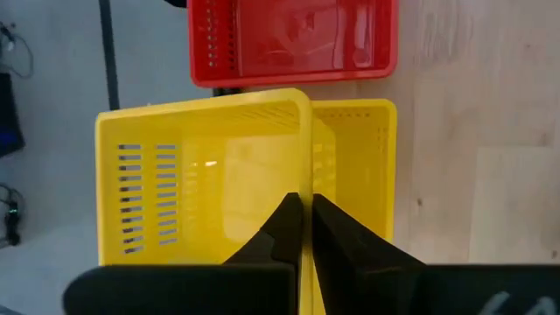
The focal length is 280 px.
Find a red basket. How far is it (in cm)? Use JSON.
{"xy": [267, 42], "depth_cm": 25.3}
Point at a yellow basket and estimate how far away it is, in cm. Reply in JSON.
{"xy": [205, 160], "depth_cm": 19.3}
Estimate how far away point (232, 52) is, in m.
0.26
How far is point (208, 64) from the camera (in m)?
0.23
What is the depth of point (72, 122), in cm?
149.7
